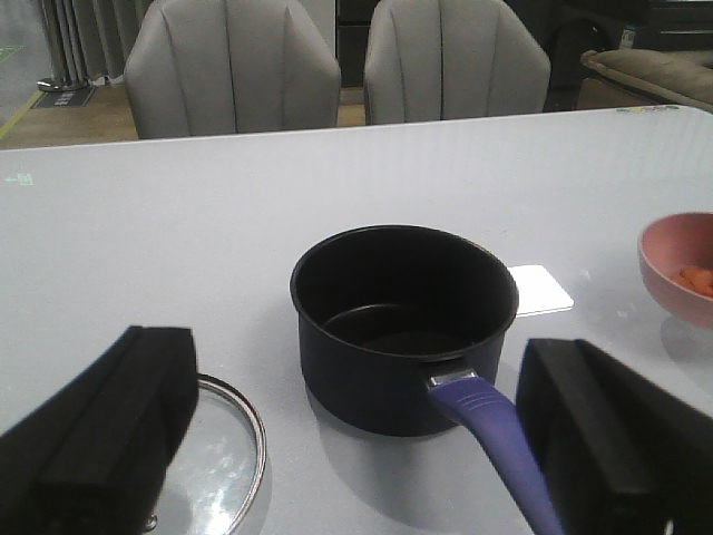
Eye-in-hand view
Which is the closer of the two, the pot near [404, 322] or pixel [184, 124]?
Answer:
Closer: the pot near [404, 322]
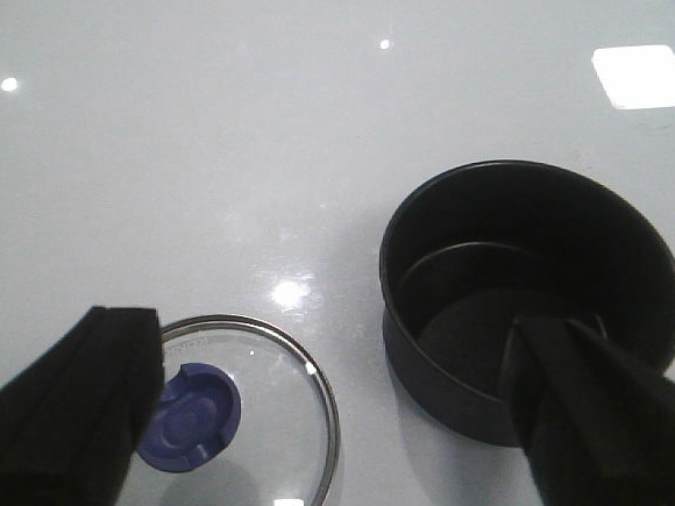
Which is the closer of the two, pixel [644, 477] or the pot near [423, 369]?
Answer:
Closer: pixel [644, 477]
